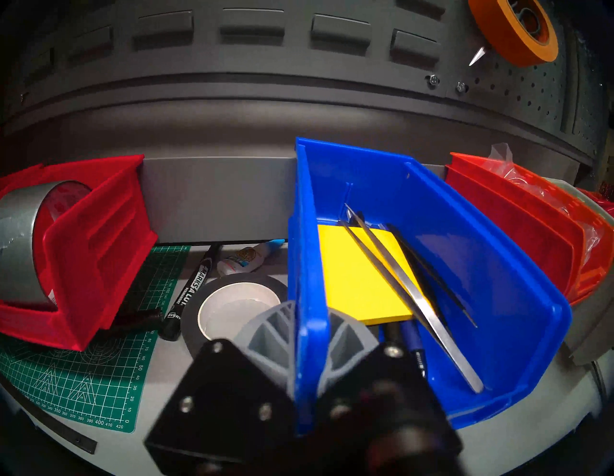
distance from camera to the spot at pixel x=186, y=124 - 27 centimetres
the spot at pixel x=229, y=176 to the spot at pixel x=217, y=296 straight line - 12 centimetres
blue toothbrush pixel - Not visible
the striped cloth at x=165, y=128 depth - Striped cloth not found
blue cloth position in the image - Not visible
Distance (the wall at x=232, y=110, the spot at pixel x=455, y=257) - 28 centimetres
